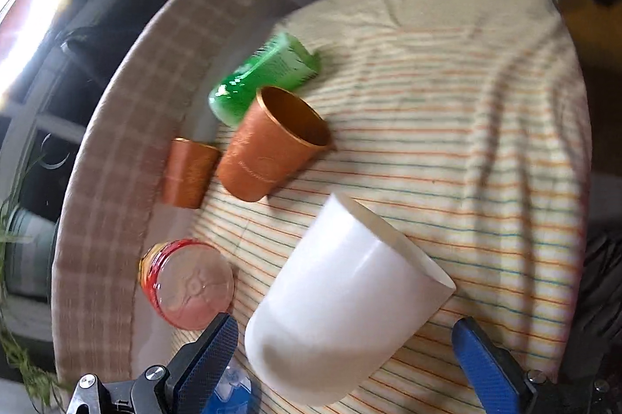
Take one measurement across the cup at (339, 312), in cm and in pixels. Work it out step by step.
Real size ≈ 6.2 cm
Edges: (281, 269), (393, 353)
Apparent size = √((393 − 281)² + (353 − 269)²) = 140 px
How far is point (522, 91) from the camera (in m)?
0.131
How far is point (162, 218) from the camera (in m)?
0.312
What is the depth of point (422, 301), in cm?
9.8
